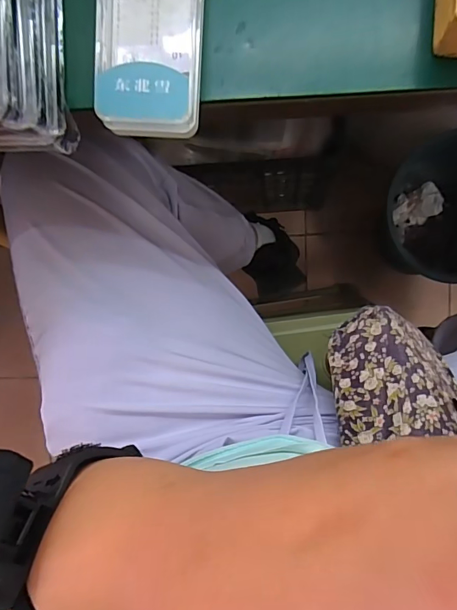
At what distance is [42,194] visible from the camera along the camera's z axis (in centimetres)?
39.4

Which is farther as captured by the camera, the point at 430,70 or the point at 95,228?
the point at 95,228

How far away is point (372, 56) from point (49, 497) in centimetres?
27.8

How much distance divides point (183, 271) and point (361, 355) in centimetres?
17.0

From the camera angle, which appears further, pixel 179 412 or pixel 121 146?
pixel 121 146

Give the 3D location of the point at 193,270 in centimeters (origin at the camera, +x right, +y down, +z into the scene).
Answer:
(-3.1, -3.0, 38.9)

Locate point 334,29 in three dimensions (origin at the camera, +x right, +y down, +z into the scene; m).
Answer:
(0.063, -0.158, 0.258)

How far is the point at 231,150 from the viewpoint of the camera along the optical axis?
72.9 cm

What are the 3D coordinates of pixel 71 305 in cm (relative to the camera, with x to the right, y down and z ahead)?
(-12.1, 0.2, 33.6)

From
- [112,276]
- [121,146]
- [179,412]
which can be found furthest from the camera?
[121,146]

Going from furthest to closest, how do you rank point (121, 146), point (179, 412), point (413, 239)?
point (413, 239) → point (121, 146) → point (179, 412)

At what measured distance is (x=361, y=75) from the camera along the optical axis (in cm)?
25.4

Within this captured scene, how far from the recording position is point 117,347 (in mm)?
315

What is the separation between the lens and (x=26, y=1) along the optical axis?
24.9cm

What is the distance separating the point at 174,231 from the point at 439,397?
27.7 cm

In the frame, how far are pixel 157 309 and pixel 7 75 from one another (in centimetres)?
16.9

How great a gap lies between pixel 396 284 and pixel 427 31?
0.758 metres

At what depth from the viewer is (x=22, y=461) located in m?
0.139

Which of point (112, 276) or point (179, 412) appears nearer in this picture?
point (179, 412)

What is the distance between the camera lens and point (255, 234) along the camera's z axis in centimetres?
70.6

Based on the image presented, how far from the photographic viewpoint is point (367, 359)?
30.2cm

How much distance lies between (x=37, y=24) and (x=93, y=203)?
153 millimetres

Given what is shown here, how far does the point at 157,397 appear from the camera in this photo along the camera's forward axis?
0.312 m
